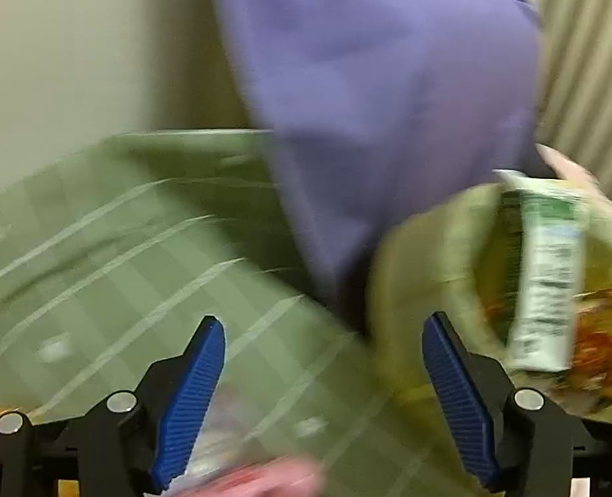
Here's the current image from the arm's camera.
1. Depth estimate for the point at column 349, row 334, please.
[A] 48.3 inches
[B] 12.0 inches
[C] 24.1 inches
B
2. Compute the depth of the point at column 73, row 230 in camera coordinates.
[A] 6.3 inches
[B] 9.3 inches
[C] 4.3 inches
B
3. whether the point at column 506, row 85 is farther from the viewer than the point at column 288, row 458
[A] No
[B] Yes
B
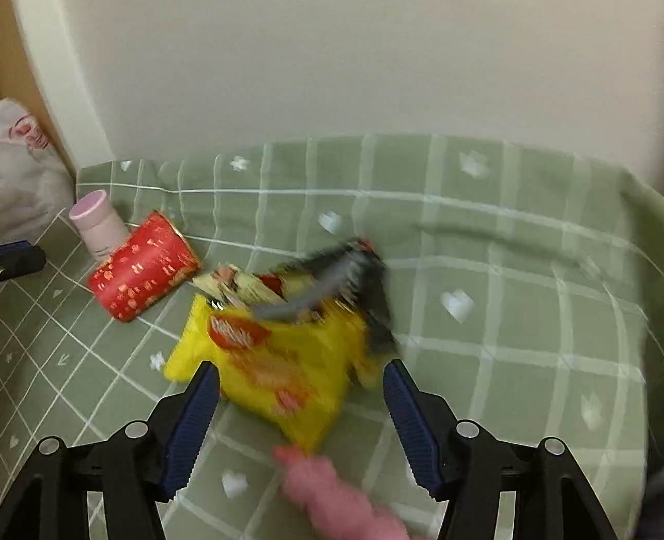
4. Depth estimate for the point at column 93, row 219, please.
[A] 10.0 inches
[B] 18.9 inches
A
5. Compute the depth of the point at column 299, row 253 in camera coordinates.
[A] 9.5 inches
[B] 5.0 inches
A
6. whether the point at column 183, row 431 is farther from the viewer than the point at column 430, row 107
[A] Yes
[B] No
B
